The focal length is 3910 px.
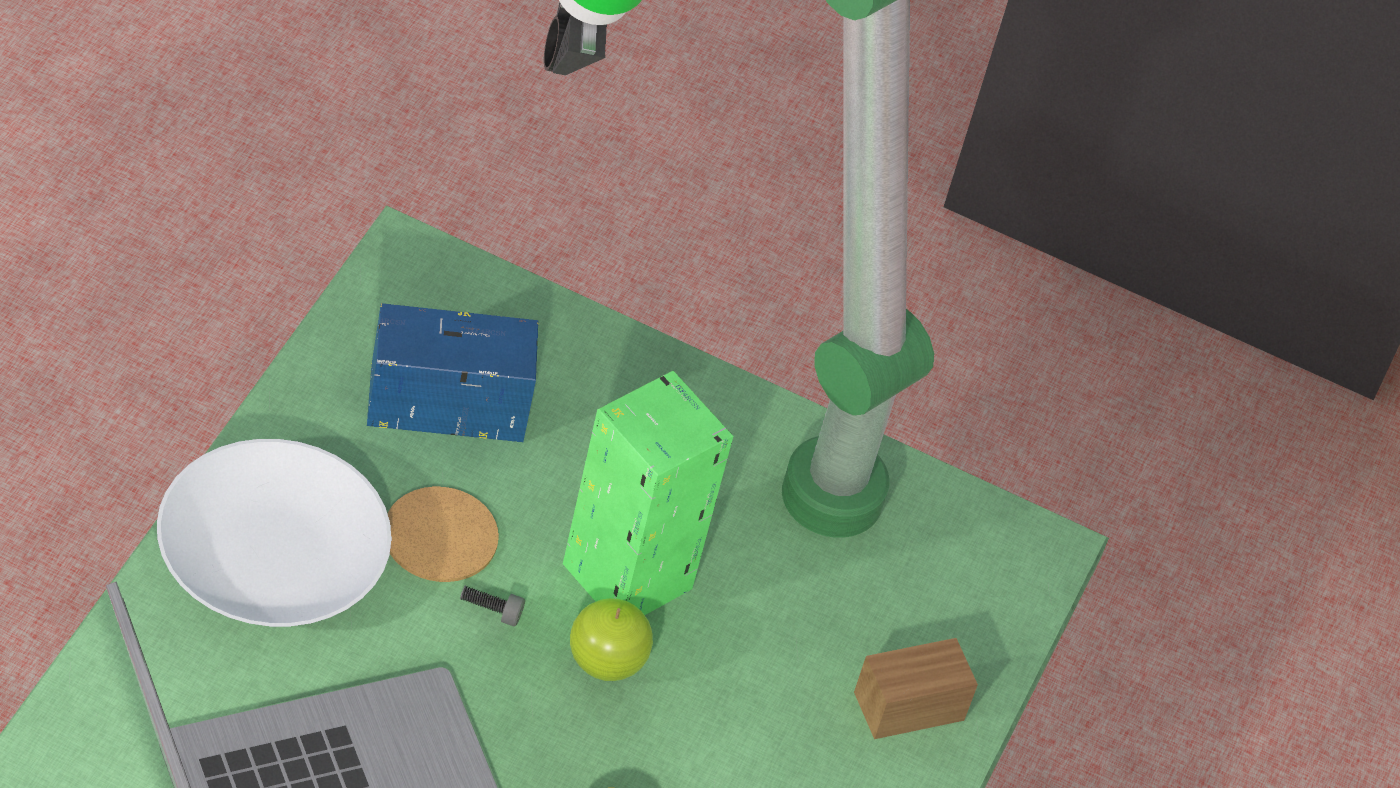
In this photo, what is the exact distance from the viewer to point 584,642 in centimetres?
289.1

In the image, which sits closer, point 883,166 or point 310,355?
point 883,166

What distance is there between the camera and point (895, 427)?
395.9cm

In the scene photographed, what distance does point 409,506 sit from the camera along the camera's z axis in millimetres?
2994

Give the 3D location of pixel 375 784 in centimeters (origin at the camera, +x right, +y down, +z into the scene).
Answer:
(-23.4, 28.2, 282.1)

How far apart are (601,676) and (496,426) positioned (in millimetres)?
246

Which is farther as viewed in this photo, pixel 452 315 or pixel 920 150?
pixel 920 150

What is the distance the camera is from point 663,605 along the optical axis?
2.978 meters

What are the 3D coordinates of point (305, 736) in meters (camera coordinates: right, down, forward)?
(-0.286, 0.248, 2.836)

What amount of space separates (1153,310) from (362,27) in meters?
0.896

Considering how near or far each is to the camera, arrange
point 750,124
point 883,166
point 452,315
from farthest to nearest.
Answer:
point 750,124
point 452,315
point 883,166

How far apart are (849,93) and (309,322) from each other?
553 mm

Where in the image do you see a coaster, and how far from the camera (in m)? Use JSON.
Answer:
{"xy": [442, 534], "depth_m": 2.982}

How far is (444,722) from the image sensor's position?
2.865m

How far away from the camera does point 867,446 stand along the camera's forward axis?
2.984 m

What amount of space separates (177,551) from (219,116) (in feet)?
4.059

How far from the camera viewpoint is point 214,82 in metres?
4.106

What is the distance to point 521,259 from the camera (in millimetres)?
4020
